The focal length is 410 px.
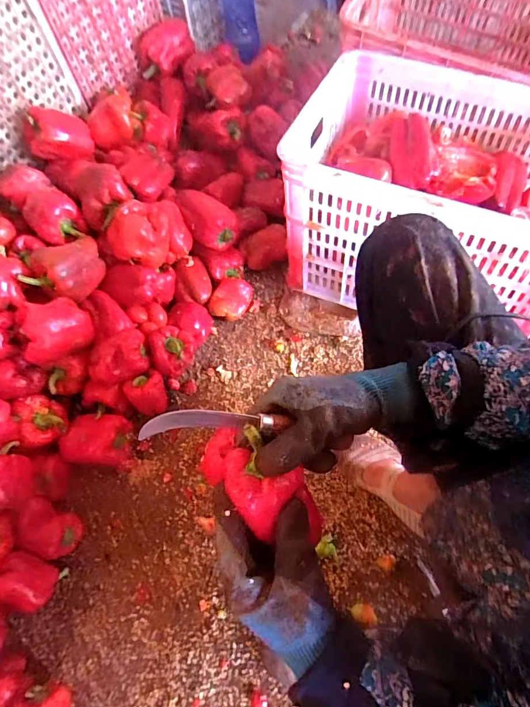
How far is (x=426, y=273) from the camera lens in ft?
1.426

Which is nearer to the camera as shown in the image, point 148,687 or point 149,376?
point 148,687

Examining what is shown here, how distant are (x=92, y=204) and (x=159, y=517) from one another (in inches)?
22.36

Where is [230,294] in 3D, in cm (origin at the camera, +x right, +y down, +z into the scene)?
(-6.7, -11.6, 89.8)

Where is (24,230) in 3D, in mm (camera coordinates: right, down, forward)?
(-471, -235, 906)

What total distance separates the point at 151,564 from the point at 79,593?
119mm

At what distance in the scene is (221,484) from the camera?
33.6cm

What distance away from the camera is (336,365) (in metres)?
0.830

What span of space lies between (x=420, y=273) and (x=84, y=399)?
62.1 centimetres

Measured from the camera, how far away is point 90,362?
2.451 ft

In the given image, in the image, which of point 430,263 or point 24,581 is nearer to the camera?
point 430,263

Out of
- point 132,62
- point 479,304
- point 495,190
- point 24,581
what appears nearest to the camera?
point 479,304

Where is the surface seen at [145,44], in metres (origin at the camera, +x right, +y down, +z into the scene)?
(-0.287, -0.756, 1.155)

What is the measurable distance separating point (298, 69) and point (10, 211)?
905 mm

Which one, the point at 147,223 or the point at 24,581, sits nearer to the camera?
the point at 24,581

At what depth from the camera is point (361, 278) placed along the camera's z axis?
1.507 ft

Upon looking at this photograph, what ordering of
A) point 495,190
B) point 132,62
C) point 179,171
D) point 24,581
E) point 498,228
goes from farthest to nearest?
1. point 132,62
2. point 179,171
3. point 495,190
4. point 24,581
5. point 498,228

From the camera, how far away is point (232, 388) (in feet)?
2.719

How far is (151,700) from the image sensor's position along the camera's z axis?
57.3cm

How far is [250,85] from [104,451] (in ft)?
3.034

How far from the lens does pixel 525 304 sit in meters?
0.651

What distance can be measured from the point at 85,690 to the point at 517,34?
1.533 meters

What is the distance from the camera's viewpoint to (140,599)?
645mm
